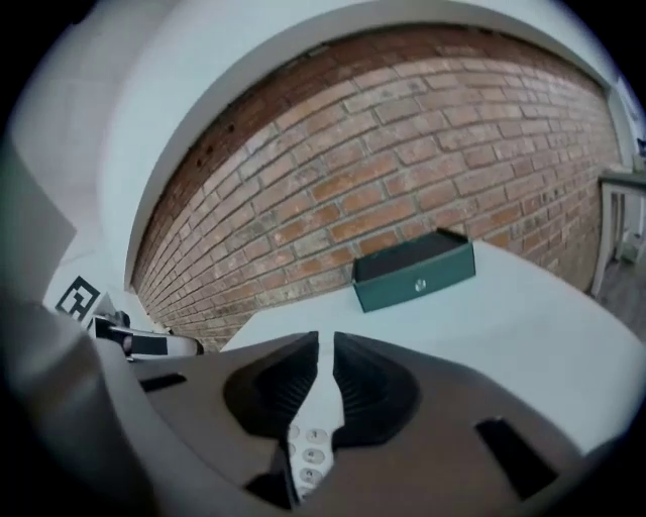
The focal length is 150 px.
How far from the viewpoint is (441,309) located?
0.22 meters

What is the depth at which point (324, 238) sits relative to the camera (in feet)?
1.40

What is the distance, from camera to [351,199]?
1.241ft

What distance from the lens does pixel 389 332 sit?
233 mm

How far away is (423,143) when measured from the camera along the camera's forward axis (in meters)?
0.29

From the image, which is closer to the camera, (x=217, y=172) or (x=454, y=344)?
(x=454, y=344)

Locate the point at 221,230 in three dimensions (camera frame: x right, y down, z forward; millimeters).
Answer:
(-388, -102, 500)

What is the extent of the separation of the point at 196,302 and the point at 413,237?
1.06 m

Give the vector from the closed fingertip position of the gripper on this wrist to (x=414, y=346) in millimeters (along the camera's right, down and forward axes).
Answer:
(136, 76, 79)

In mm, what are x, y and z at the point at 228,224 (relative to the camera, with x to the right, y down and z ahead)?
(-346, -119, 484)

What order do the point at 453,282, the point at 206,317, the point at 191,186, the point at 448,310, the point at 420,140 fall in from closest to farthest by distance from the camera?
the point at 448,310 < the point at 453,282 < the point at 420,140 < the point at 191,186 < the point at 206,317

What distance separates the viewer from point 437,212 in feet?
1.11

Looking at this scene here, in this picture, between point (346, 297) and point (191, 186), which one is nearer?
point (346, 297)

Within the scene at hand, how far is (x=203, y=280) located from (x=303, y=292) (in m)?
0.52

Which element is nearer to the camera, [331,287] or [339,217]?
[339,217]

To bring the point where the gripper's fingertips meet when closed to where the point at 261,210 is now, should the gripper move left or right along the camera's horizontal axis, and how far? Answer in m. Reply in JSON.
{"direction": "left", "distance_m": 0.189}

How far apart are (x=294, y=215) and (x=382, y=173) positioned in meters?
0.26

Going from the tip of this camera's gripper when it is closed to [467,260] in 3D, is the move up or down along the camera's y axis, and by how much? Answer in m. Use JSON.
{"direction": "up", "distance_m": 0.049}

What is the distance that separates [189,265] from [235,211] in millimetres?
445

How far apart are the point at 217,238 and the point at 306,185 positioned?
405 millimetres

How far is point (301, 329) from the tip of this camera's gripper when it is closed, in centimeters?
28.5

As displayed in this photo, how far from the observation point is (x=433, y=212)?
34.1 cm

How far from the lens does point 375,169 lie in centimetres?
34.1

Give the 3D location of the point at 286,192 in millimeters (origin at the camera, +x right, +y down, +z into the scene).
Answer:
(-113, -187, 407)

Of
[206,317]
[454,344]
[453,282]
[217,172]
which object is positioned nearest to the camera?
[454,344]

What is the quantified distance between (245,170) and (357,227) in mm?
390

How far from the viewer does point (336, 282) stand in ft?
1.50
